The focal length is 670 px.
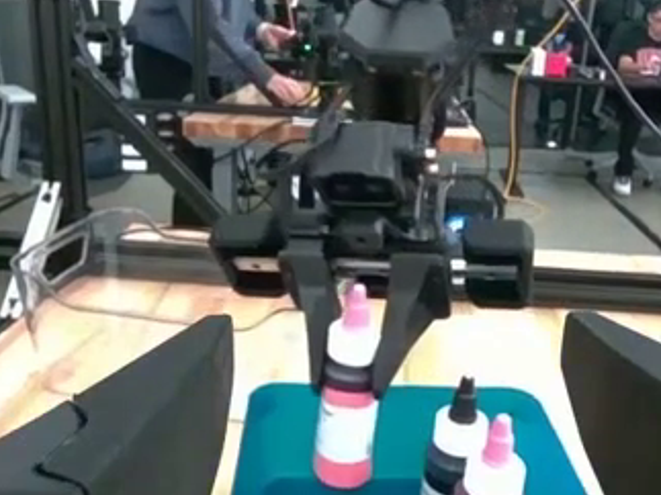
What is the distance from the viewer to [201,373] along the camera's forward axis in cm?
8.6

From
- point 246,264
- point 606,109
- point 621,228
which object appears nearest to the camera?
point 246,264

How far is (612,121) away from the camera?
4.730 m

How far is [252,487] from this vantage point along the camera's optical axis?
39.8 cm

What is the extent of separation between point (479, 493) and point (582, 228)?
11.870ft

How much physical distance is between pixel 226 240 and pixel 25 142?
2487mm

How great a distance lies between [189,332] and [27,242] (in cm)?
66.0

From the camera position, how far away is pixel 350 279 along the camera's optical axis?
392 millimetres

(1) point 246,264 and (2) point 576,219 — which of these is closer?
(1) point 246,264

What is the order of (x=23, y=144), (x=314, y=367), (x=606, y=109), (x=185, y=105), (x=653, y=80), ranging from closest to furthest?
(x=314, y=367), (x=185, y=105), (x=23, y=144), (x=653, y=80), (x=606, y=109)

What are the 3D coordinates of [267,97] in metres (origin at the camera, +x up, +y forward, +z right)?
(0.454, 2.000, -0.189)

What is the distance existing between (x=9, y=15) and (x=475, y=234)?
8.714 ft

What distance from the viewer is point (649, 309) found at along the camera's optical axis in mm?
706

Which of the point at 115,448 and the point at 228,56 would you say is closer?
the point at 115,448

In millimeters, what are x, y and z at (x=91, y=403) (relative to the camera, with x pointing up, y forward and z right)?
(-17, 74, -26)

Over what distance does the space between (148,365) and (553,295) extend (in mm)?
687

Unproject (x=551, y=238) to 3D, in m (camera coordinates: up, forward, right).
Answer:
(0.050, 3.446, 1.163)

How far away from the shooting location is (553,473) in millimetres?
379

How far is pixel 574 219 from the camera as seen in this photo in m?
3.777

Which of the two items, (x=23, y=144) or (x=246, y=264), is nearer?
(x=246, y=264)

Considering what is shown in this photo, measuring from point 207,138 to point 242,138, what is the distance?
0.100 metres

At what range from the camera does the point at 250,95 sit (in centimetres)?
207.9

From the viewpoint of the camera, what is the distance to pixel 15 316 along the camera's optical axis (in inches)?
25.66
